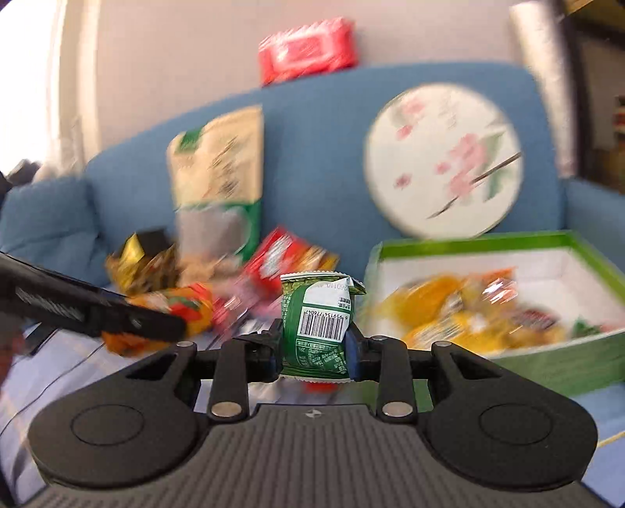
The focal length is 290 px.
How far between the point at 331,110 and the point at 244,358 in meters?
0.399

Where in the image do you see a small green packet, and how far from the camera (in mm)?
(317, 332), 125 mm

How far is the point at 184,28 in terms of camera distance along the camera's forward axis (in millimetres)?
485

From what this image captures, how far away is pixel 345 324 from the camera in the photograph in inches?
4.91

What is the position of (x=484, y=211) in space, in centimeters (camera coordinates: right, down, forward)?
(21.0, -5.6, 31.7)

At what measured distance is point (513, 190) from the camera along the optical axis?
0.966 feet

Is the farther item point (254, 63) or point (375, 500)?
point (254, 63)

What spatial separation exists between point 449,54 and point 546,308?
0.420m

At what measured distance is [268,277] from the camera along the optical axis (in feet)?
1.269

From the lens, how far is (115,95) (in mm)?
602

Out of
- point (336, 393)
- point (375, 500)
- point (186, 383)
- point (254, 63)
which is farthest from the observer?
point (254, 63)

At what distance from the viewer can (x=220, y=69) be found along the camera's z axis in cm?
49.6

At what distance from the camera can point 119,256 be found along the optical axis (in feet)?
1.420

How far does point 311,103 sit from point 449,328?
0.369 m

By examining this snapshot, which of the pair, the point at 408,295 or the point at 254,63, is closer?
the point at 408,295

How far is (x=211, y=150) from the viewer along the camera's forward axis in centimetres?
41.2

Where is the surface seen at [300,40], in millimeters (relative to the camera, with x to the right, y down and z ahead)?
(-25, -361, 387)

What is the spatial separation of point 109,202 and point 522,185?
0.825 m
